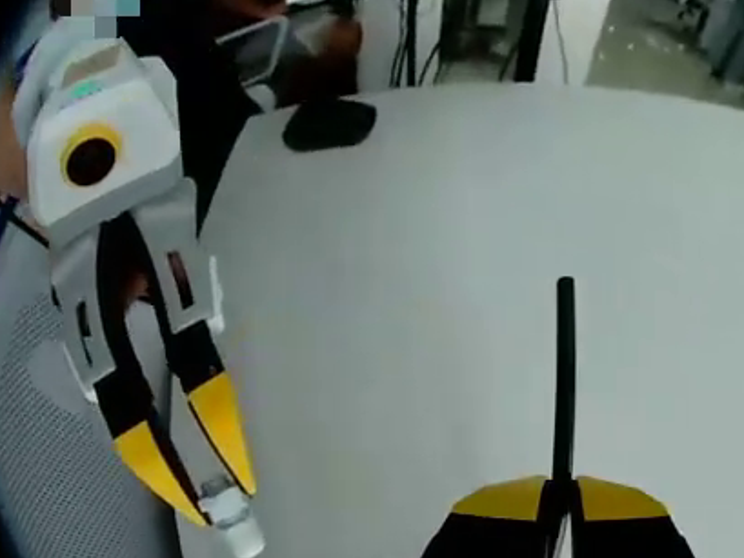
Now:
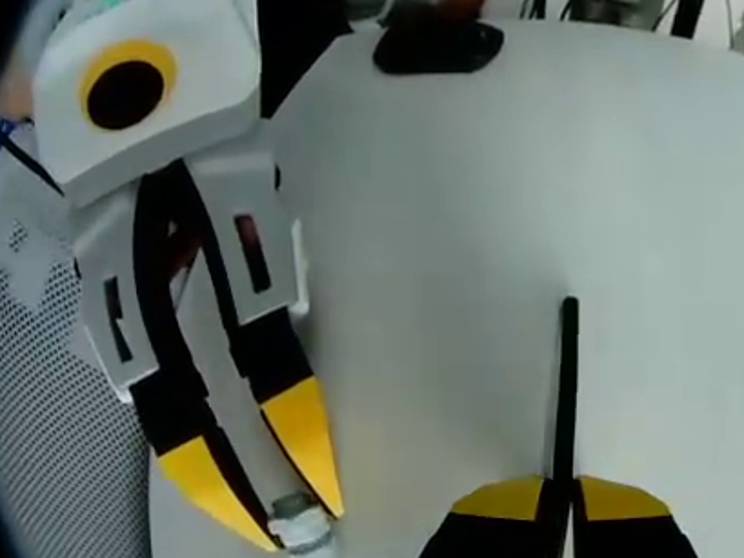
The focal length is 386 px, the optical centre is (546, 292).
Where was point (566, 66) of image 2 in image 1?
[423, 128]
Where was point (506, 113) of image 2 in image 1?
[383, 174]
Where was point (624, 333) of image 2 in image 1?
[469, 304]
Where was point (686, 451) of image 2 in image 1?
[519, 367]
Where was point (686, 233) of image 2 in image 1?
[507, 237]
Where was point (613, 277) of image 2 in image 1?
[460, 272]
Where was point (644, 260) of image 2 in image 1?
[479, 259]
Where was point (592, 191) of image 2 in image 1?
[443, 221]
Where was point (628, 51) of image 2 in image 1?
[471, 105]
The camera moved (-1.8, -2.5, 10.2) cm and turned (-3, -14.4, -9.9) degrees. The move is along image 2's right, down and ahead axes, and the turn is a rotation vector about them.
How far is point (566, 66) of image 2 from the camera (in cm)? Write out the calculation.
In image 1: (423, 128)
Lens distortion: too large to triangulate
Estimated depth ~ 25.3 cm
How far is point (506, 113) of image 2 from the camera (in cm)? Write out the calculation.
In image 1: (383, 174)
Lens distortion: too large to triangulate
Estimated depth ~ 21.7 cm
